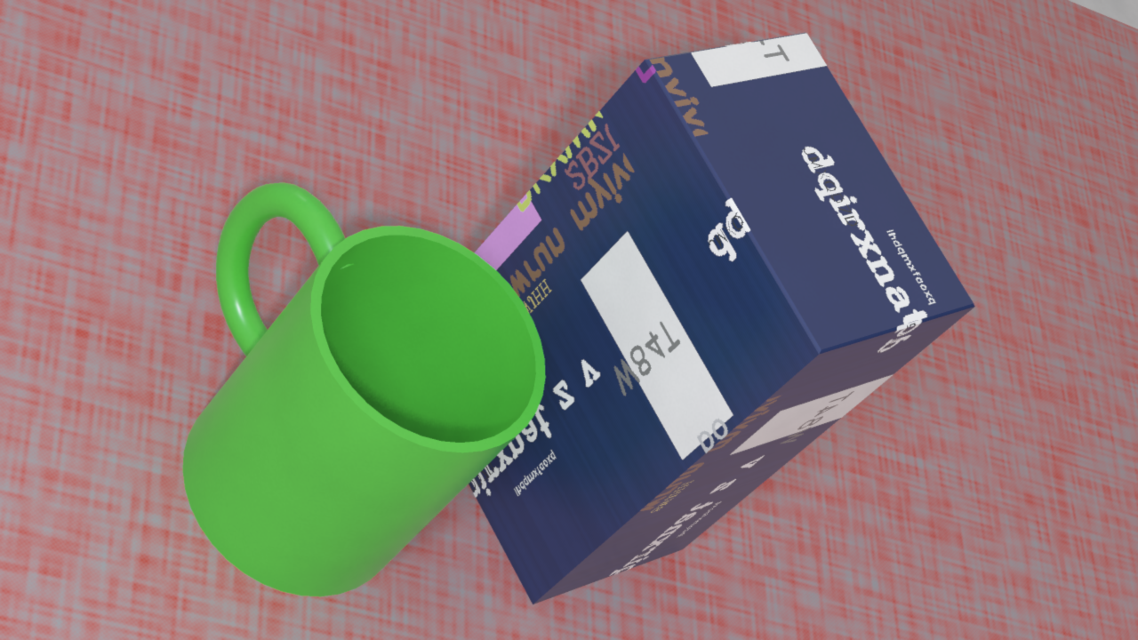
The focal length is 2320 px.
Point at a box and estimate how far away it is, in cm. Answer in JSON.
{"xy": [701, 305], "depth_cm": 64.3}
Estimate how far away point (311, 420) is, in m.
0.626
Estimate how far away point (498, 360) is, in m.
0.670
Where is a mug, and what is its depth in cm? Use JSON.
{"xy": [310, 436], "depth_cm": 62.9}
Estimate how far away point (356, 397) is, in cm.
61.4
